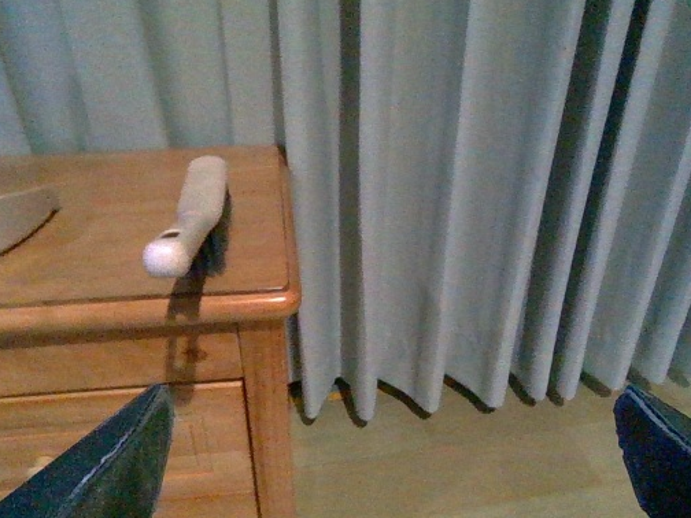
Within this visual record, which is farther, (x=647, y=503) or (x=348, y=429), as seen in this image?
(x=348, y=429)

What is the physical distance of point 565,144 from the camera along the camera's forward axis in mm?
813

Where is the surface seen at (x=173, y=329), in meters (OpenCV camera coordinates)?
(-0.143, 0.059, 0.452)

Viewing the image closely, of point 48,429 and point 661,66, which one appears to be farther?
point 661,66

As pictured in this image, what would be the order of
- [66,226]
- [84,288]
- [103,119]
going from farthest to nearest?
[103,119]
[66,226]
[84,288]

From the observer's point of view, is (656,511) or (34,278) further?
(34,278)

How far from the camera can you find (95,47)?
0.681 metres

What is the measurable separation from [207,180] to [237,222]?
0.078 m

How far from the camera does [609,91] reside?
0.750 metres

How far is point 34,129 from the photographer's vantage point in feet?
2.428

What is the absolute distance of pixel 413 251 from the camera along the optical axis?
90.2 cm

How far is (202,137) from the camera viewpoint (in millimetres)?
772

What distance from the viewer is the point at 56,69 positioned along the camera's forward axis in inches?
27.80

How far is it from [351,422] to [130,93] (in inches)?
26.31

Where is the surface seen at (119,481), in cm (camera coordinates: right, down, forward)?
(-3.4, 3.4, 8.0)

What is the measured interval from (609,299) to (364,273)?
0.477 m

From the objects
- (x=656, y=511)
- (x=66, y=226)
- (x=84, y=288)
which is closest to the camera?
(x=656, y=511)

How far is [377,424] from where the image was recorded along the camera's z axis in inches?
39.76

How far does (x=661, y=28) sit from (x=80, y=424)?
32.39 inches

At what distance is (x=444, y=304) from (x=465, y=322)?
100mm

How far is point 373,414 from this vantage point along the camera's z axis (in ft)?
3.269

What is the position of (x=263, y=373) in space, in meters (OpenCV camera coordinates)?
(-0.073, 0.102, 0.482)

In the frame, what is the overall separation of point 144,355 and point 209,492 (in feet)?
0.652
